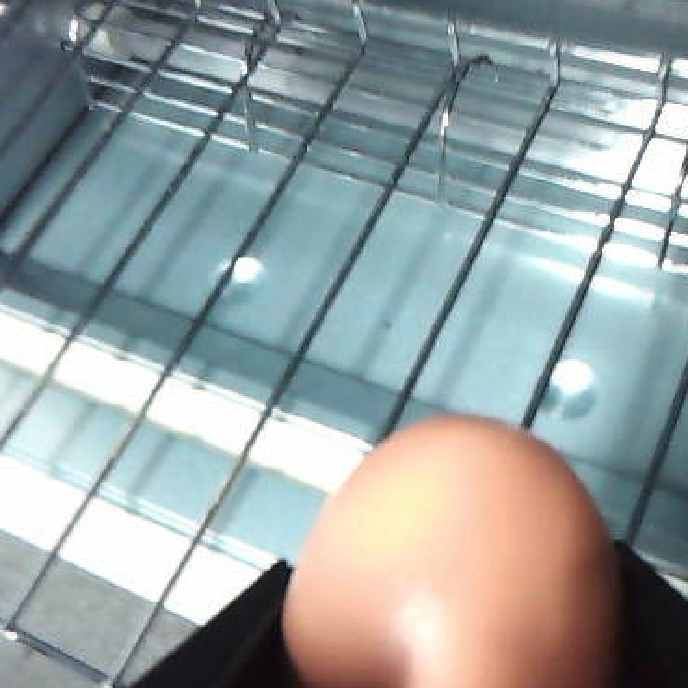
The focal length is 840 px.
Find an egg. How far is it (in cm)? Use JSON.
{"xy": [454, 594], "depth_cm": 8.9}
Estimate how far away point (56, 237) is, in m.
0.269
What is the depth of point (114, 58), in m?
0.280
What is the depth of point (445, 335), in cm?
23.8
